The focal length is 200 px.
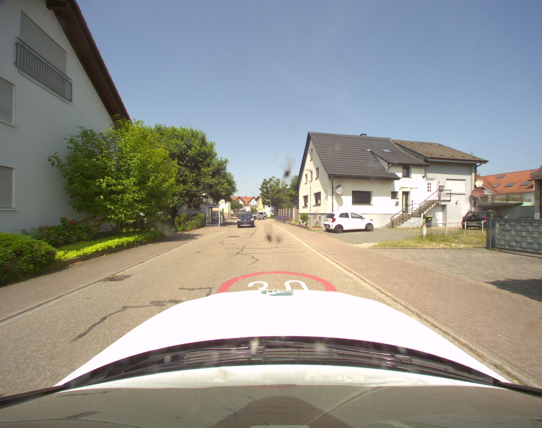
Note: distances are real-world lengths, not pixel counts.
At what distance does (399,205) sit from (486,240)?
1022cm

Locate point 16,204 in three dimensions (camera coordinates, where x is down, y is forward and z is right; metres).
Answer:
(-0.28, 6.79, -8.65)

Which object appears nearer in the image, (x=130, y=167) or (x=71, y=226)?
(x=71, y=226)

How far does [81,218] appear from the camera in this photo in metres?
9.54

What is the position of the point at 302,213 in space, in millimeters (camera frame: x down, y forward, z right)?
(30, 21448, 2885)

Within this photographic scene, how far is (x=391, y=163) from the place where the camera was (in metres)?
17.8

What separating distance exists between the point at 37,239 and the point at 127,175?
4662mm

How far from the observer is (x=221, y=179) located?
25.7m

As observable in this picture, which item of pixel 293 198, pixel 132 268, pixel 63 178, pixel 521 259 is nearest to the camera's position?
pixel 132 268

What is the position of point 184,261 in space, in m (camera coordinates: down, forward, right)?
(1.56, 6.61, -2.94)

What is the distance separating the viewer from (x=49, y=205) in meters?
7.96

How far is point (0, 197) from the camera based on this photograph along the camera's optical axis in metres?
6.31

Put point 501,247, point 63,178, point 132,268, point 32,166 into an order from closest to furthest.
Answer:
point 132,268
point 32,166
point 501,247
point 63,178

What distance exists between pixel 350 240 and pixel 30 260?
10.9 metres

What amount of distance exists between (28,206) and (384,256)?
1244 centimetres

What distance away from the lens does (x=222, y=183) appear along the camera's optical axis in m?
25.5

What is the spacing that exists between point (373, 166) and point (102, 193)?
19089mm

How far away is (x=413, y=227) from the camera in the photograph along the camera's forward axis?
17132mm

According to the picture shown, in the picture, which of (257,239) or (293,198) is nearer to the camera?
(257,239)

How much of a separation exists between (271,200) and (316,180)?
32.7 m

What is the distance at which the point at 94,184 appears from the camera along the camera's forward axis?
27.1 ft

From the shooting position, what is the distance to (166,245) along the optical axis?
9.62 meters

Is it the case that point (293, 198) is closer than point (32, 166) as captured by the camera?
No
